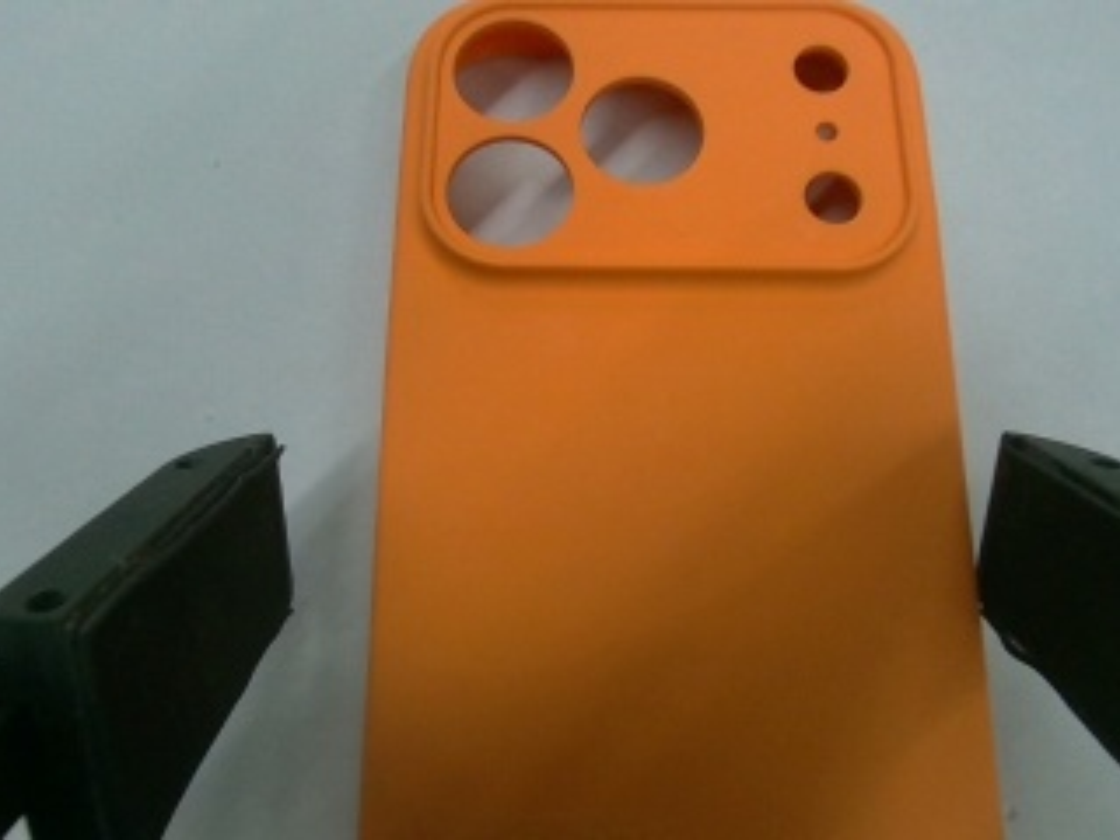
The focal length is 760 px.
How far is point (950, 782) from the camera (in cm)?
8.1
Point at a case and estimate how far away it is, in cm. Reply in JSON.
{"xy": [670, 526], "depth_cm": 8.5}
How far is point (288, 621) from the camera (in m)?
0.104
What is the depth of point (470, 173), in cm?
11.6
